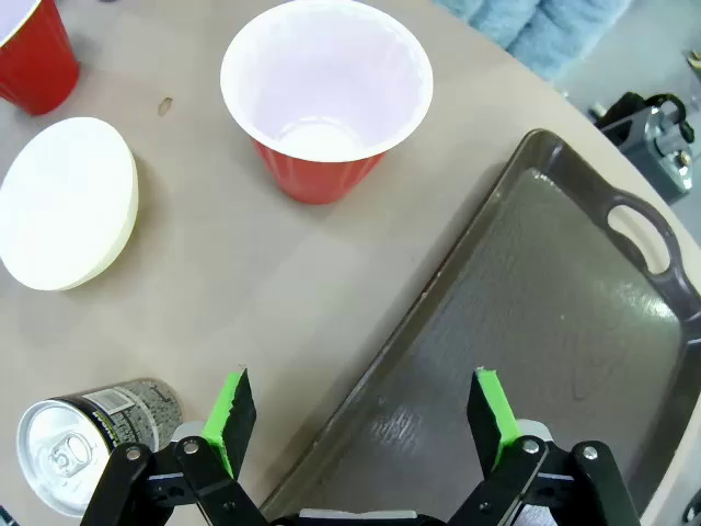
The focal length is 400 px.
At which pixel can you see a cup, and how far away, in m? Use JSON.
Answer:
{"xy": [325, 92], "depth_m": 0.236}

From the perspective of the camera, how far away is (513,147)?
28.7 cm

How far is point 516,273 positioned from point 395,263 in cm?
8.9

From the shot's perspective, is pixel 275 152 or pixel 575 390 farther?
pixel 575 390

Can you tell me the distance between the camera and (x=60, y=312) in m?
0.226

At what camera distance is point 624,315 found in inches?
10.70

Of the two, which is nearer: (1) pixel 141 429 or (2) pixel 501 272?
(1) pixel 141 429

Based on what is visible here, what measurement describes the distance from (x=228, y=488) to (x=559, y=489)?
84mm

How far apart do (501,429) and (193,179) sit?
0.785 ft

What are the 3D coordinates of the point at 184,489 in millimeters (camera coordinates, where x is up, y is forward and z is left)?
(-57, 87, 44)

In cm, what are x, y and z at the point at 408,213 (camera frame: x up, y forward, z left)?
(4.0, 26.6, -3.8)

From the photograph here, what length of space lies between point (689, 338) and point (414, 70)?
13.67 inches

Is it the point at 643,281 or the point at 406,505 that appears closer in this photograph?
the point at 406,505

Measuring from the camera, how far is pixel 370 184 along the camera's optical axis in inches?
10.49

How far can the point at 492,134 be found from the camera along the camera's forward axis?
286 mm

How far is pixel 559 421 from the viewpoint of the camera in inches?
9.84

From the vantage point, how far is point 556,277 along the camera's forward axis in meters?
0.269

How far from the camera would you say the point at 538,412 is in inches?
9.82
